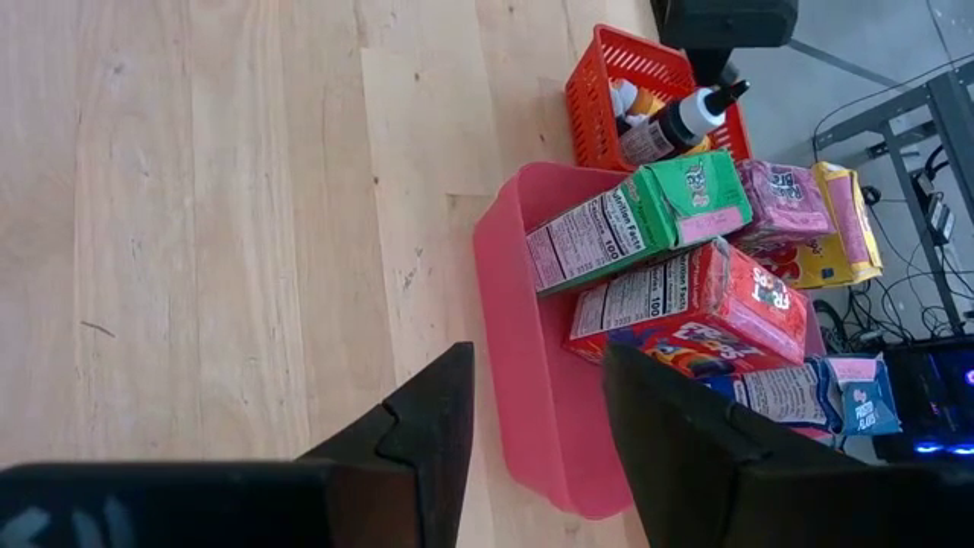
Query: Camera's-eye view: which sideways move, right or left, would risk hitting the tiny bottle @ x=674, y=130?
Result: Right.
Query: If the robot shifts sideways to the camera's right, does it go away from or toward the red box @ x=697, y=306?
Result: Toward.
